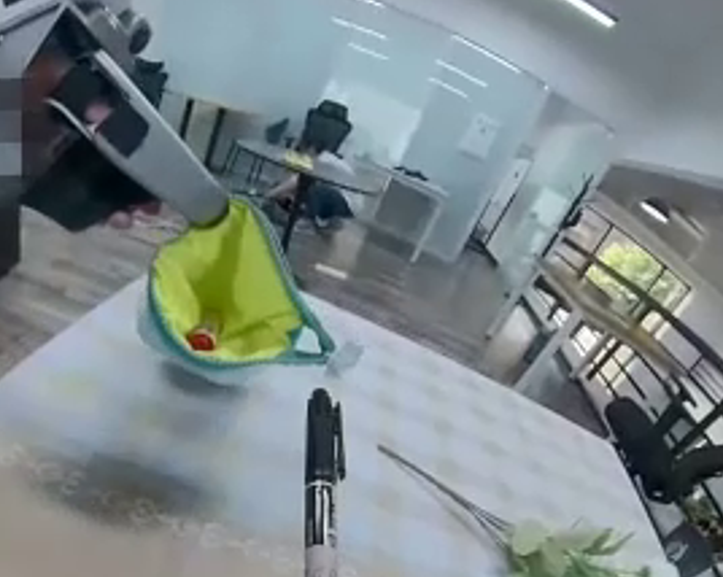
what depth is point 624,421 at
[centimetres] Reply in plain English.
The estimated depth of point 624,421 from the camera is 187.7 centimetres.

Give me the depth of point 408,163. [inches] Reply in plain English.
From where the picture was taken, point 408,163 is about 196.8 inches away.

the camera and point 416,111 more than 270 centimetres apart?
yes

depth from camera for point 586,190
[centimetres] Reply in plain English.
Point 586,190 appears at a camera distance of 476.6 centimetres.

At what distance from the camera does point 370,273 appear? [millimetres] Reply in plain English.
Point 370,273 lies at roughly 3678 millimetres from the camera.

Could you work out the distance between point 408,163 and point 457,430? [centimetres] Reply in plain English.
From point 408,163 to point 457,430 it is 484.3 centimetres.

